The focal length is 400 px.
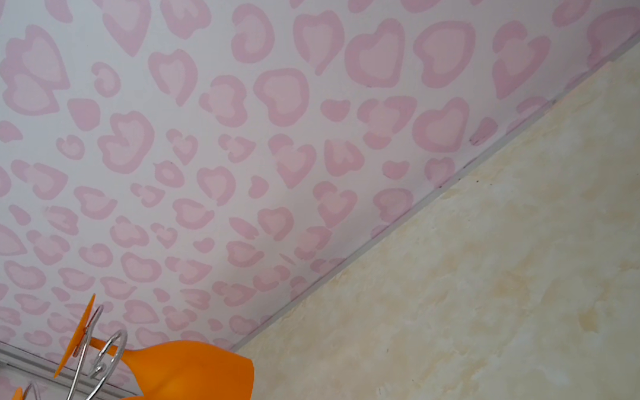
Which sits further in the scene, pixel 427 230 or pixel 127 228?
pixel 127 228

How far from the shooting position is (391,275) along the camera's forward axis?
562 mm

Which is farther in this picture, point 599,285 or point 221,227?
point 221,227

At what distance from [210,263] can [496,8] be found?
52.0cm

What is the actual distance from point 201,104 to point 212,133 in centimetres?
3.9

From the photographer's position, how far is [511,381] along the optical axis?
375mm

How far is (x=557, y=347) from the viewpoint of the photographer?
1.203 feet

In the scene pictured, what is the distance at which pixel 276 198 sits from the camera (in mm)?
615

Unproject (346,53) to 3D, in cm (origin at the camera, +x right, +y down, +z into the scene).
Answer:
(2.6, -15.9, 50.8)

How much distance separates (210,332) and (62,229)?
334mm

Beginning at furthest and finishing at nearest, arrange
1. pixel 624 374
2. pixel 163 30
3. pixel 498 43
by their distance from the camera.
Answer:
1. pixel 498 43
2. pixel 163 30
3. pixel 624 374

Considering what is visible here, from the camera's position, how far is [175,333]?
0.776m

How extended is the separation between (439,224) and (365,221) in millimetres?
129

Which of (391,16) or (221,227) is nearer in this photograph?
(391,16)

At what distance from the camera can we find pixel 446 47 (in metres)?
0.515

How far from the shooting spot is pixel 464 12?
1.630 feet

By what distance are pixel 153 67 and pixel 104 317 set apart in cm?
49.8

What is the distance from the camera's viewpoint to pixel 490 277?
454 millimetres

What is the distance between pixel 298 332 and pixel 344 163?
26.7cm

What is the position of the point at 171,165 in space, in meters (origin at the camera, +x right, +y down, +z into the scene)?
(-0.220, -0.045, 0.571)

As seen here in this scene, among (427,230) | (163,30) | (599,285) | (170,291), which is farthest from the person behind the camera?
(170,291)

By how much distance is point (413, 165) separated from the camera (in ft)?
1.963

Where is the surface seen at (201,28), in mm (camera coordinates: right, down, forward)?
(-141, -184, 481)
